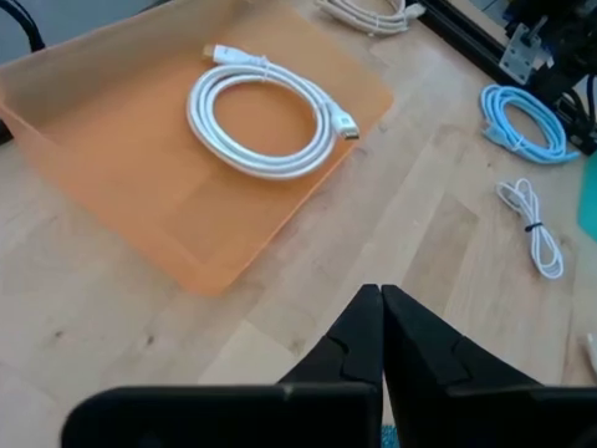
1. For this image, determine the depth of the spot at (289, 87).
408mm.
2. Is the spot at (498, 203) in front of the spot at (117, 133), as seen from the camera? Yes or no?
No.
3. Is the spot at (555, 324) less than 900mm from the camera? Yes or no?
Yes.
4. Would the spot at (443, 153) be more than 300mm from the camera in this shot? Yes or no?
Yes.
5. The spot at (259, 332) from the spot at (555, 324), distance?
317mm.
